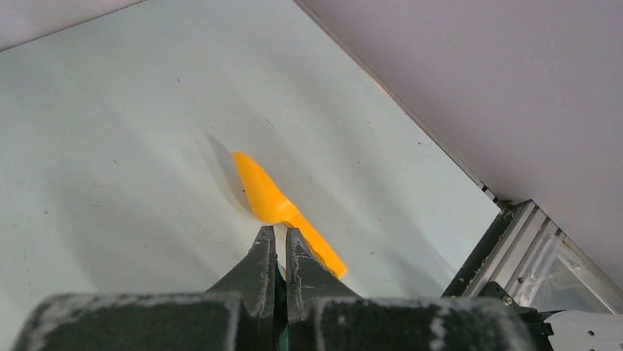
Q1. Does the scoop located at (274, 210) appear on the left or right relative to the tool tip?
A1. left

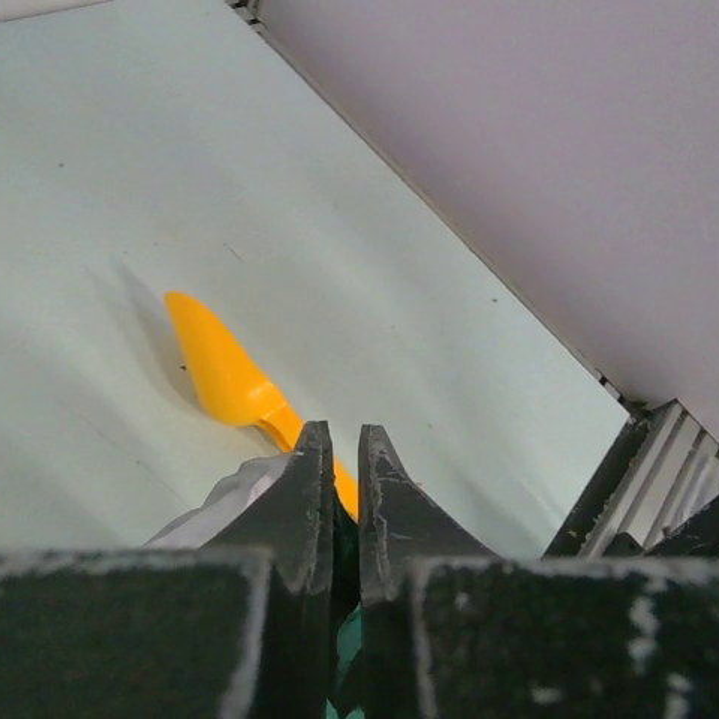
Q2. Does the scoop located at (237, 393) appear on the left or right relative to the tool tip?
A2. left

